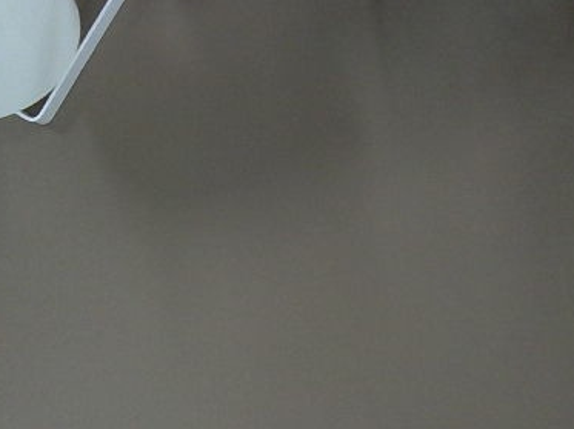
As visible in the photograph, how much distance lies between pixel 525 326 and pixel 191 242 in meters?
0.168

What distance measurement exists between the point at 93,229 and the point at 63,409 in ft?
0.299

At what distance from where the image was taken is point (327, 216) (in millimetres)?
355

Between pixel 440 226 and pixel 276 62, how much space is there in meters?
0.115

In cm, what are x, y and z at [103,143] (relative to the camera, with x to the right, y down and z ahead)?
(-9.2, -3.6, 35.6)

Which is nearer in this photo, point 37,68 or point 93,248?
point 37,68

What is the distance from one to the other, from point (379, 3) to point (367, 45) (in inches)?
0.85

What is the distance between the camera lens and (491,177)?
0.355 metres

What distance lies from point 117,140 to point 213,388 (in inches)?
5.22

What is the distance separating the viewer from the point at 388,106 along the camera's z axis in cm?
35.6

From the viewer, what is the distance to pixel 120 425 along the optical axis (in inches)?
13.91

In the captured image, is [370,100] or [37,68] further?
[370,100]

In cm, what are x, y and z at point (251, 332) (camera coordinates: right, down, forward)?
(-1.8, 5.9, 35.4)

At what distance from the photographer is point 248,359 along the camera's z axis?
1.161 feet

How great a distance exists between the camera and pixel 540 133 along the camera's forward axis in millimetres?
356

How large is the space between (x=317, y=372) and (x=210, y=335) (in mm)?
56

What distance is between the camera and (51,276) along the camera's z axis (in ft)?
1.162

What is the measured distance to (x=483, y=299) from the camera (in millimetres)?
354

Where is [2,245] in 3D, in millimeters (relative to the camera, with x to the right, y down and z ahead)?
(-143, 16, 354)

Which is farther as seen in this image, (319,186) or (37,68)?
(319,186)

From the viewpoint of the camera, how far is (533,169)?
35.6 centimetres
